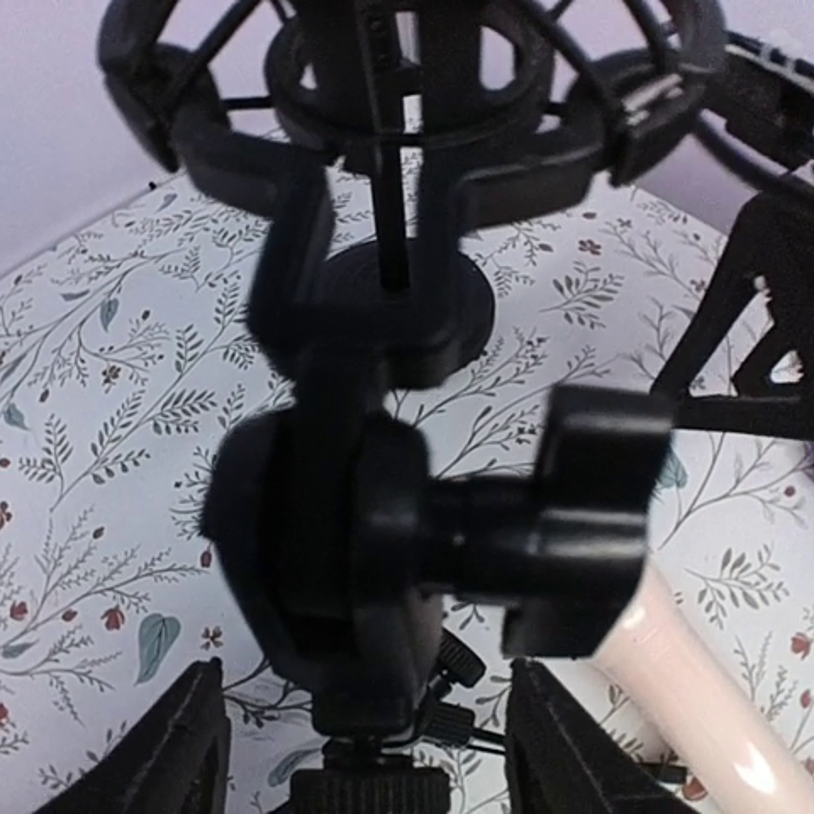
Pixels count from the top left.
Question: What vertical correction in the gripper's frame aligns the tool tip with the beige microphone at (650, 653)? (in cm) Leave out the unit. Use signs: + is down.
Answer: 7.0

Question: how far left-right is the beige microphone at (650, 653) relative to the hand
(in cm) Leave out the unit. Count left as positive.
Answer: -10.1

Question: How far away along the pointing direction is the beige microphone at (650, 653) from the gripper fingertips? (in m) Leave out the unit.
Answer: 0.057

